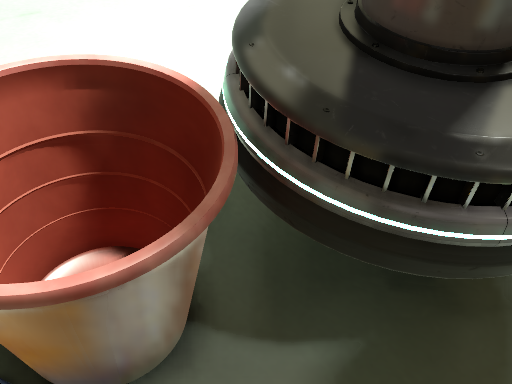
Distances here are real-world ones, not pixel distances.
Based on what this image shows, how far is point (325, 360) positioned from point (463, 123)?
28.5 cm

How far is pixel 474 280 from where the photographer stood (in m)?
0.600

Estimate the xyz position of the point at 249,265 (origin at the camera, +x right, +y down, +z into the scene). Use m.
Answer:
(-0.008, 0.091, 0.598)

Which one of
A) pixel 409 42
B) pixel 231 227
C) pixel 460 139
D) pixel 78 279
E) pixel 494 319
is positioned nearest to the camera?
pixel 78 279

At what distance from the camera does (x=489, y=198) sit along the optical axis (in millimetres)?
386

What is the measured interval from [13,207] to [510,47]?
50.1 centimetres

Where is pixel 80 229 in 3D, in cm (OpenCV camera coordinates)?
(-20.7, 4.4, 57.1)

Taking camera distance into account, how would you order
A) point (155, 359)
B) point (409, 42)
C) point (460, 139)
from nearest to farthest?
point (460, 139) < point (409, 42) < point (155, 359)

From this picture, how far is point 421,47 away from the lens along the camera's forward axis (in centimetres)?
41.9

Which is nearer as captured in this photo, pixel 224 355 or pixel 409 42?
pixel 409 42

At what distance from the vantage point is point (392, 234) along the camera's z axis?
0.396m

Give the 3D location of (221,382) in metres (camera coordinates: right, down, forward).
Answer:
(-0.035, 0.194, 0.491)

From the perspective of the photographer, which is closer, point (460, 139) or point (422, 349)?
point (460, 139)

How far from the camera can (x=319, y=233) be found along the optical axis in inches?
16.83

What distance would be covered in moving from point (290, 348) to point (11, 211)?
327 mm

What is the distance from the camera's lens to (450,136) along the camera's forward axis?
360 mm

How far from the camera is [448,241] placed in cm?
38.7

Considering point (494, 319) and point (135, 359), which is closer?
point (135, 359)

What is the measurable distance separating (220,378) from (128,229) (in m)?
0.207

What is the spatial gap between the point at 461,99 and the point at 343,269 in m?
0.275

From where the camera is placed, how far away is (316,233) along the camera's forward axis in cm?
43.1

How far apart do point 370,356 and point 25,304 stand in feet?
1.211

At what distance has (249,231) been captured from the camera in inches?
25.11
